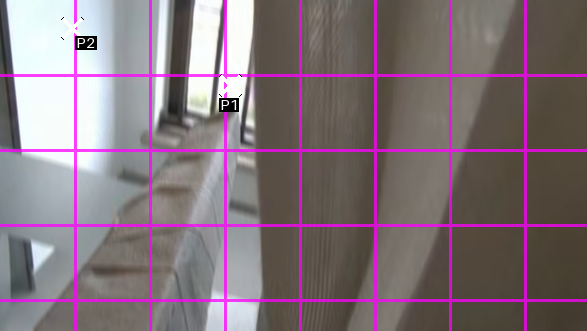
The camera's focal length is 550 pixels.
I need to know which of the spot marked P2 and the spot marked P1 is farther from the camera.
the spot marked P1
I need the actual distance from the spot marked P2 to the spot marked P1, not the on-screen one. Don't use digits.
fifty-nine centimetres
